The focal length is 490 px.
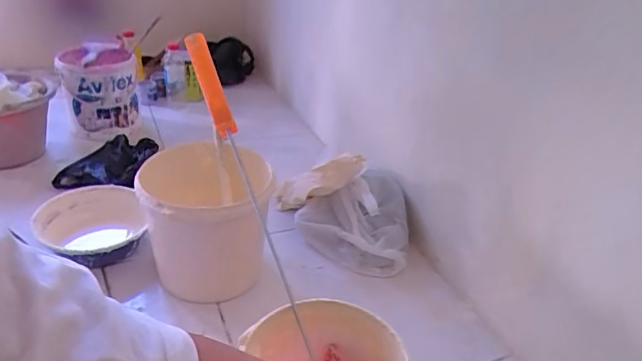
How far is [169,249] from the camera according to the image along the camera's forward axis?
743 mm

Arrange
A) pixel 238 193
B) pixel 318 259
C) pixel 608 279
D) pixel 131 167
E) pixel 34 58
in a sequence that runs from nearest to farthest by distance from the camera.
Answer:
1. pixel 608 279
2. pixel 238 193
3. pixel 318 259
4. pixel 131 167
5. pixel 34 58

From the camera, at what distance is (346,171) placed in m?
0.851

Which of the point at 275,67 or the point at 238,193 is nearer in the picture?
the point at 238,193

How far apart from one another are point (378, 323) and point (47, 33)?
1.002m

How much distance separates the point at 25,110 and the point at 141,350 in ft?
2.864

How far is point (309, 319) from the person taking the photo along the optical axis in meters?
0.576

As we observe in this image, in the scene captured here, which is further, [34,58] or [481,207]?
[34,58]

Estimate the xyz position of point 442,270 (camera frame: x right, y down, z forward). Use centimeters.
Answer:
(22.0, 16.2, 88.9)

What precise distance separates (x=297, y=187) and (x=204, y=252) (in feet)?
0.841

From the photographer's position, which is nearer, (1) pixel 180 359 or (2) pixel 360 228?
(1) pixel 180 359

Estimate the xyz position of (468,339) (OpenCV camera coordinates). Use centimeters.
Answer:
(22.8, 24.7, 76.4)

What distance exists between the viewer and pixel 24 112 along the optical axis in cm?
93.3

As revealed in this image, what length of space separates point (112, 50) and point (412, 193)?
74.7cm

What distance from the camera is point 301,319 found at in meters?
0.569

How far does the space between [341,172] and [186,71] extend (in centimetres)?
56.4

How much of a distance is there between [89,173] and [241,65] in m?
0.574

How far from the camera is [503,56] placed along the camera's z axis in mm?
735

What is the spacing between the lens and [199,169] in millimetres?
862

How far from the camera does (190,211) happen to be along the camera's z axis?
0.685 metres

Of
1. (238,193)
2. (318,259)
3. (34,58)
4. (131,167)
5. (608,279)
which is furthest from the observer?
(34,58)

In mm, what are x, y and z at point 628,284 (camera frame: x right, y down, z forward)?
(372, 126, 596)

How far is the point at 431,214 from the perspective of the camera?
924 millimetres
